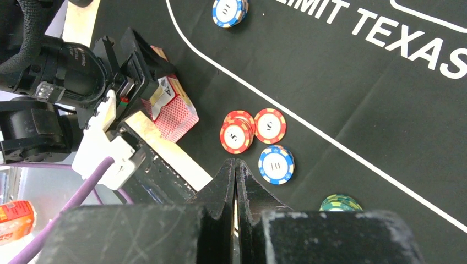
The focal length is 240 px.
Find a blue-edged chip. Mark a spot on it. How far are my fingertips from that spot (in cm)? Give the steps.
Where the fingertips would meet: pixel (234, 177), depth ≈ 14.8 cm
Blue-edged chip: pixel (276, 165), depth ≈ 25.6 cm
Ahead = object depth − fingertip depth = 25.6 − 14.8 = 10.8 cm
Right of the fingertips ≈ 4.3 cm
Down from the fingertips ≈ 0.6 cm
Distance = √(ahead² + right² + down²) = √(10.8² + 4.3² + 0.6²) = 11.6 cm
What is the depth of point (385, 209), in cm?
21.8
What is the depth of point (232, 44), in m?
0.287
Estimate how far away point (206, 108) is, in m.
0.316
